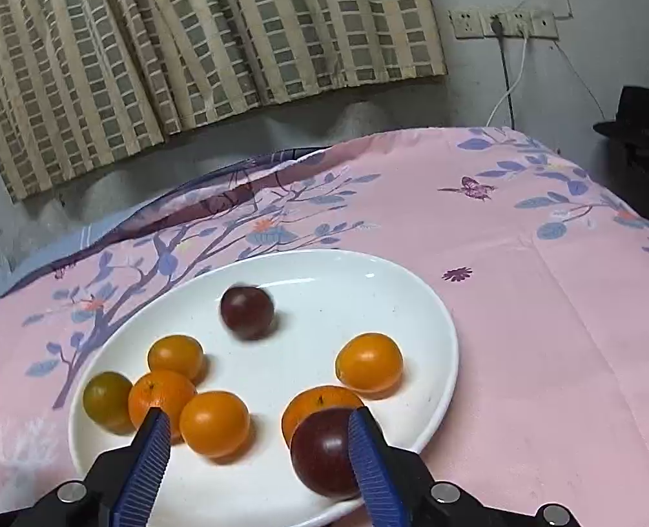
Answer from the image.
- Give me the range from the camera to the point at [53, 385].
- 296 mm.
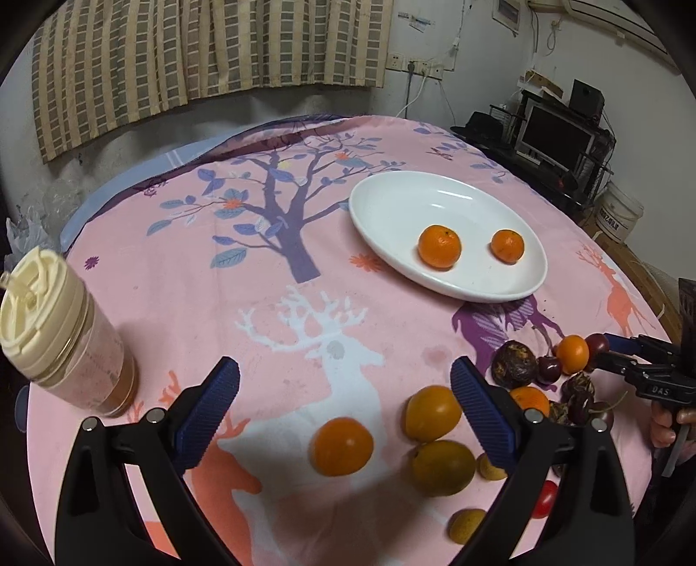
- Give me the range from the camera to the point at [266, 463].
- 139 mm.
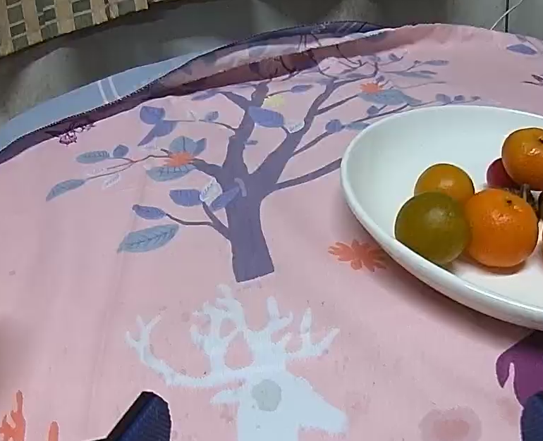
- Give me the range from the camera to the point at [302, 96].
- 463 mm.
